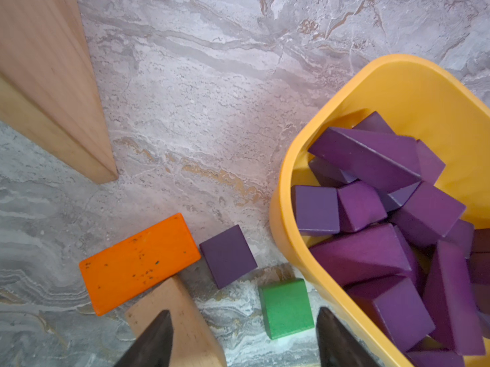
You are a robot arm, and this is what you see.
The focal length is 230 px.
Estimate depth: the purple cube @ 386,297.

approximately 5.0 inches

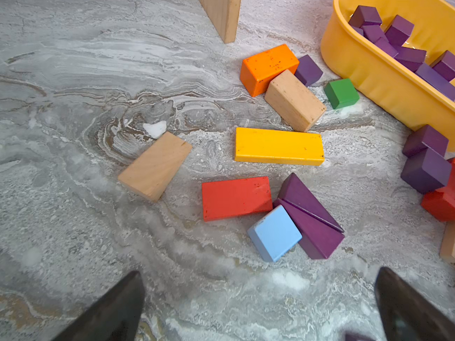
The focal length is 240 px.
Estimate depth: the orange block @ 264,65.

approximately 9.9 inches

